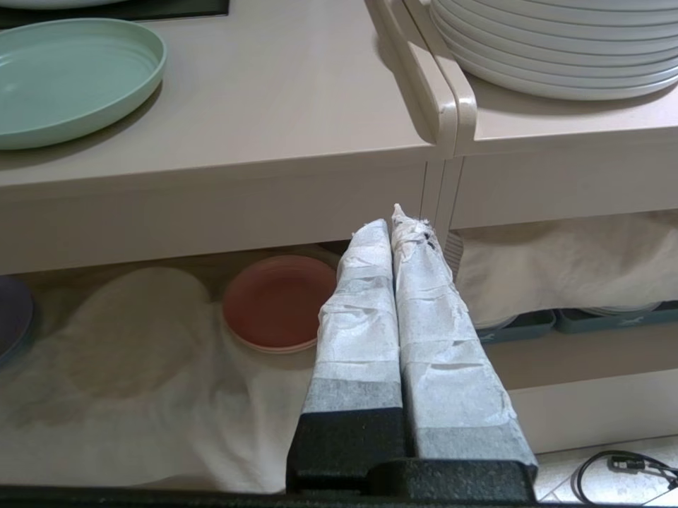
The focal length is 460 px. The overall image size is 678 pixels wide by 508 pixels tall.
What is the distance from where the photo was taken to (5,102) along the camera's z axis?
0.369 m

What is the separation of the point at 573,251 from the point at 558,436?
0.501 metres

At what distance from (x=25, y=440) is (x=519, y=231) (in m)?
0.735

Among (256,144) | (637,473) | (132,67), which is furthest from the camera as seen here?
(637,473)

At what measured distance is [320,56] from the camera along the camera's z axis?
1.328 ft

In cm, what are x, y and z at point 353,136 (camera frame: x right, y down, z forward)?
(1.1, -8.4, 32.6)

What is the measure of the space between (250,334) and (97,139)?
39.1 cm

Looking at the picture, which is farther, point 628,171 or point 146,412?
point 146,412

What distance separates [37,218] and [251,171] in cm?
15.4

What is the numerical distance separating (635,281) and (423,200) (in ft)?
1.527

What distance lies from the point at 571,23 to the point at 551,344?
1.868ft

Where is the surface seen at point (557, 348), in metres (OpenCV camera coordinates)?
(0.362, 0.157, 0.731)

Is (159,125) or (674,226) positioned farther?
(674,226)

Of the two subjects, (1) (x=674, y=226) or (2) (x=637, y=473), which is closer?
(1) (x=674, y=226)

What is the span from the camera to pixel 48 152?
0.326 metres

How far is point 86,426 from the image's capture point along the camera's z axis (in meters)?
0.650

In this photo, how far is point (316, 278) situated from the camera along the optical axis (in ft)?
2.465

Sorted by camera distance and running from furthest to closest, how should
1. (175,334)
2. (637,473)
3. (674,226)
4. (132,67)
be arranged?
(637,473) > (175,334) > (674,226) > (132,67)

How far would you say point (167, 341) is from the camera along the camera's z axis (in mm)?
700

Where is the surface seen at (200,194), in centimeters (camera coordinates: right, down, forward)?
(-9.8, -4.3, 32.7)

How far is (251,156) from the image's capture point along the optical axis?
0.316 m

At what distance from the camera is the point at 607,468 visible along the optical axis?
3.209ft

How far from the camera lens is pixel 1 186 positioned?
0.993 ft
